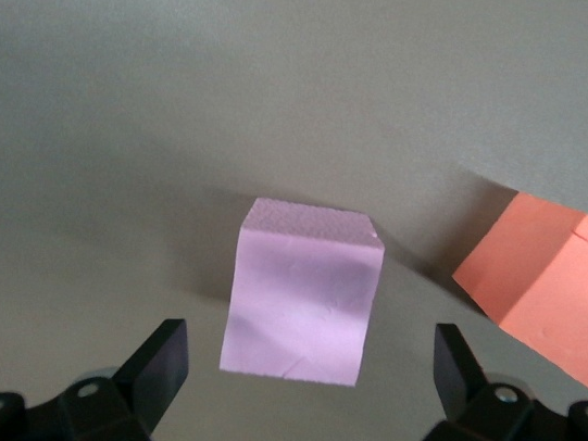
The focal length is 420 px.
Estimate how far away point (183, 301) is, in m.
0.230
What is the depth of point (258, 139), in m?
0.219
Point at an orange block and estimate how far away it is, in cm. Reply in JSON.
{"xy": [550, 275], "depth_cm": 17.9}
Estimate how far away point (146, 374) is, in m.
0.118
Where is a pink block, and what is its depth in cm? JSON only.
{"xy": [309, 261], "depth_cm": 17.2}
